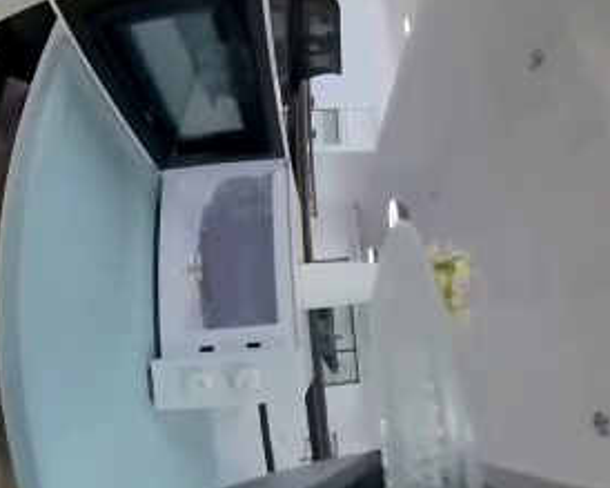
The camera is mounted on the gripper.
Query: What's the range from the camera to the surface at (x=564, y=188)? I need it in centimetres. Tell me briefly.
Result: From the lens, the surface at (x=564, y=188) is about 230.1 cm away.
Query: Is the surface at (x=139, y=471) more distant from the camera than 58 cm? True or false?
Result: false
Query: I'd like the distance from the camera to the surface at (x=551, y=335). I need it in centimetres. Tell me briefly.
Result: Looking through the camera, the surface at (x=551, y=335) is about 235.0 cm away.
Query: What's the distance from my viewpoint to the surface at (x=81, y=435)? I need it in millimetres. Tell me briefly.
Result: The surface at (x=81, y=435) lies at roughly 316 mm from the camera.
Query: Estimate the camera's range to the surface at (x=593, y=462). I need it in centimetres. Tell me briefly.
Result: Seen from the camera, the surface at (x=593, y=462) lies at a depth of 167.0 cm.
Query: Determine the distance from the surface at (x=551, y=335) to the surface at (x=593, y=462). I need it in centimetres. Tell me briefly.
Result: The surface at (x=551, y=335) and the surface at (x=593, y=462) sit about 115.6 cm from each other.
